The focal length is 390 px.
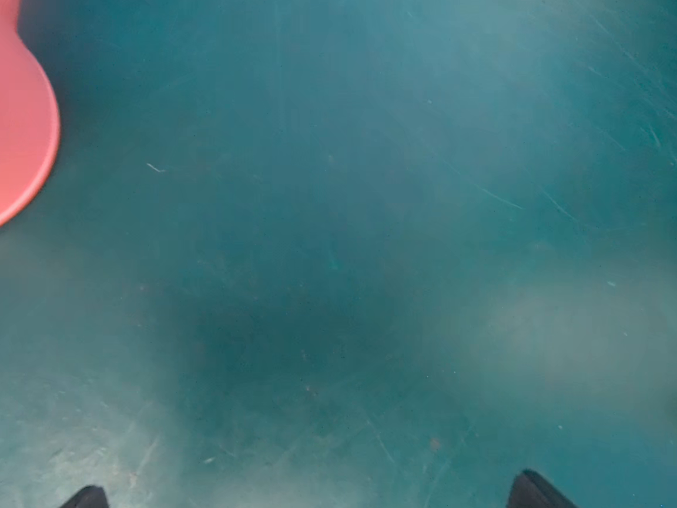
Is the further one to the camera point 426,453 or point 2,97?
point 426,453

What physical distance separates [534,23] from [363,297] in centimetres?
17.6

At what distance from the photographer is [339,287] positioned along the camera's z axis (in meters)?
0.176

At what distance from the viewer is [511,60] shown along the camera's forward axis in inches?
8.77

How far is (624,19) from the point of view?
0.249 m

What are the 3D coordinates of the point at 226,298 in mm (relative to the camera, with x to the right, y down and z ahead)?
(-48, 18, 162)

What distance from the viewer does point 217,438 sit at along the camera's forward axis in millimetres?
152

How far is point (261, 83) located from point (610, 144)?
0.622 feet

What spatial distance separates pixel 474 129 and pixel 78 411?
0.214 metres

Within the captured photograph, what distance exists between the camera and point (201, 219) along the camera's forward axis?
6.49 inches

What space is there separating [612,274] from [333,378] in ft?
0.506

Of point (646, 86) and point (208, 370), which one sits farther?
point (646, 86)

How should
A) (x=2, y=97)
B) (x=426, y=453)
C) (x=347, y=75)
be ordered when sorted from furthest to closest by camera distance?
(x=347, y=75) > (x=426, y=453) > (x=2, y=97)

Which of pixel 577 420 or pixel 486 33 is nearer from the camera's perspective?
pixel 577 420

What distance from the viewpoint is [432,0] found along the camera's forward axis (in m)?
0.216

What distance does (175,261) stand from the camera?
0.159 metres

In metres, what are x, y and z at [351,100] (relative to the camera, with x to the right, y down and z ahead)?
(0.005, -0.068, 0.194)

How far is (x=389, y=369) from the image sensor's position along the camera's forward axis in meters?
0.176

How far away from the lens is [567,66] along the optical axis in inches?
9.14

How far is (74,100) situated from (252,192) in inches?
3.29

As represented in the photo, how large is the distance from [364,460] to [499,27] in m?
0.217

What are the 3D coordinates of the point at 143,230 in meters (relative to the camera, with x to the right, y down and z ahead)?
(-0.082, -0.009, 0.158)

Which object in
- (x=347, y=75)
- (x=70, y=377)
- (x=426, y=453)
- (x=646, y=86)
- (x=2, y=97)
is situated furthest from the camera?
(x=646, y=86)
